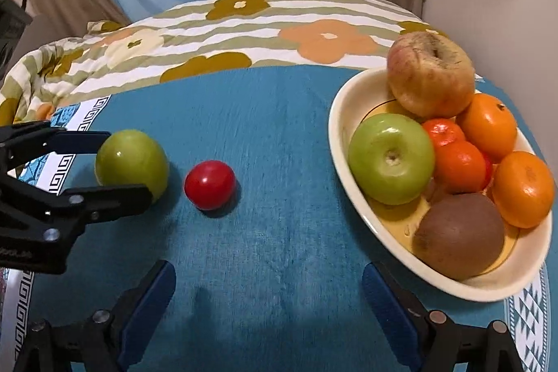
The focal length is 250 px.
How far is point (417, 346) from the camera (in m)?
0.058
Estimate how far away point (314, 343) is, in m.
0.117
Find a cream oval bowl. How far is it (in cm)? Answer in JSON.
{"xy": [348, 186], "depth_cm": 12.3}
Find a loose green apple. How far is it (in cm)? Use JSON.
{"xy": [131, 161], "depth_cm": 13.7}
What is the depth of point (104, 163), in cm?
13.5
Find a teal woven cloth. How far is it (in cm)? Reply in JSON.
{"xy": [266, 202], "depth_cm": 16.2}
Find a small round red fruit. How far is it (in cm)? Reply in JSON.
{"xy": [210, 184], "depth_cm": 14.7}
